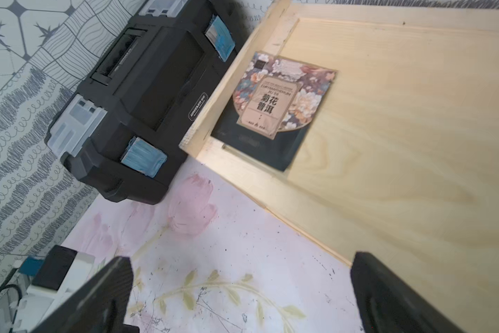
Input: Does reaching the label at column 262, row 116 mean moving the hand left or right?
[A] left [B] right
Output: [B] right
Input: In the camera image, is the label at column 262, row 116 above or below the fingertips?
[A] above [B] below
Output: [A] above
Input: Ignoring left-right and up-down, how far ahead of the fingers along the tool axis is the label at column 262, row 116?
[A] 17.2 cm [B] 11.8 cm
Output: [B] 11.8 cm
